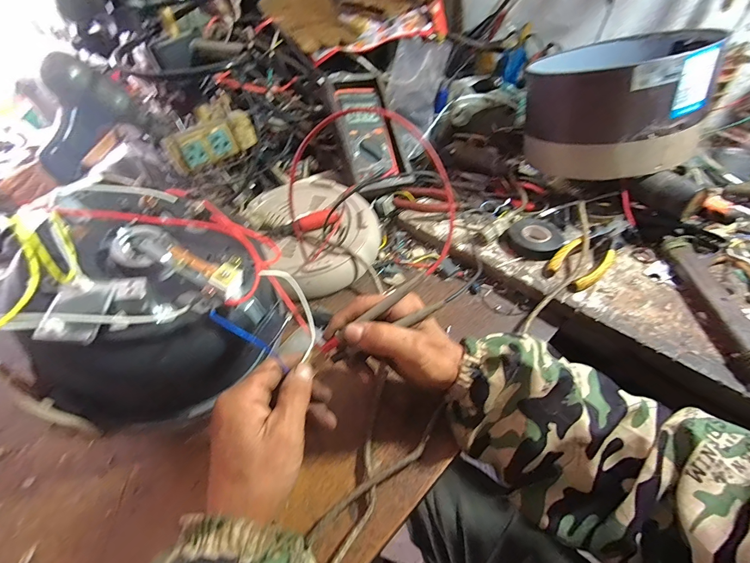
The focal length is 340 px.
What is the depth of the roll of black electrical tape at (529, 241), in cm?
49.8
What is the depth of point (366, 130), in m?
0.578
